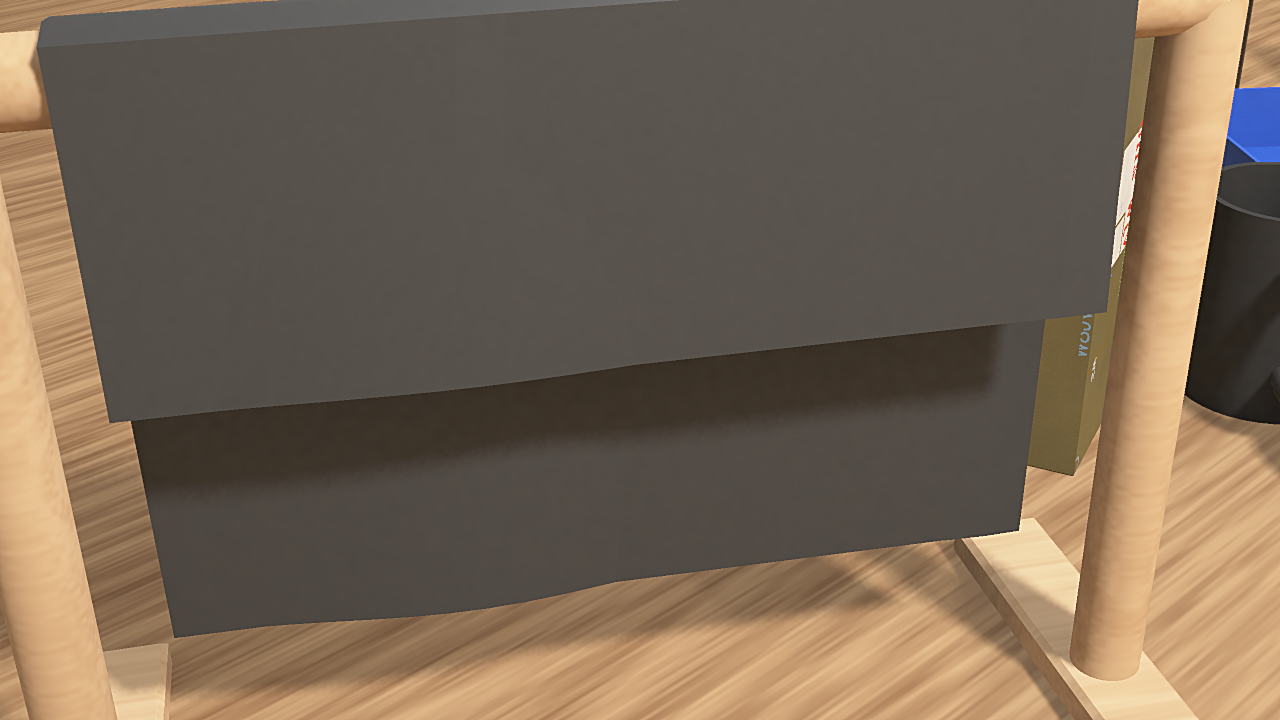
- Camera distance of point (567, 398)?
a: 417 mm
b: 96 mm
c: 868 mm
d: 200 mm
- a: 417 mm
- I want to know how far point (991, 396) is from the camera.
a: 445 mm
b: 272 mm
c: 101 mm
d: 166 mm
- a: 445 mm
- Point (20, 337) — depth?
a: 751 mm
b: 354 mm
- b: 354 mm
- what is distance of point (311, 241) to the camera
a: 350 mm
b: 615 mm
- a: 350 mm
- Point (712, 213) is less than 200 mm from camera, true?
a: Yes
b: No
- b: No
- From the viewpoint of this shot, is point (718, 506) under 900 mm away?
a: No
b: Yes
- b: Yes
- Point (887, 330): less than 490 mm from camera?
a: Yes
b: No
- a: Yes
